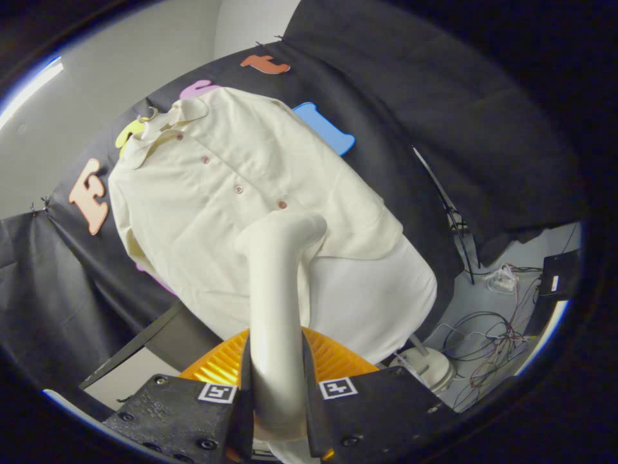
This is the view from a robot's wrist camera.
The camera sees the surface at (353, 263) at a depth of 13.8 in.
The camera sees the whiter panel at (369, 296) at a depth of 13.6 in.
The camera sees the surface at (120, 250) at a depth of 22.8 in.
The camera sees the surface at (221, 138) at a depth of 14.0 in.
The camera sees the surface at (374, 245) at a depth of 13.8 in.
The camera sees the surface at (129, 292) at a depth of 22.9 in.
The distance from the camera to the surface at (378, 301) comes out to 13.6 in.
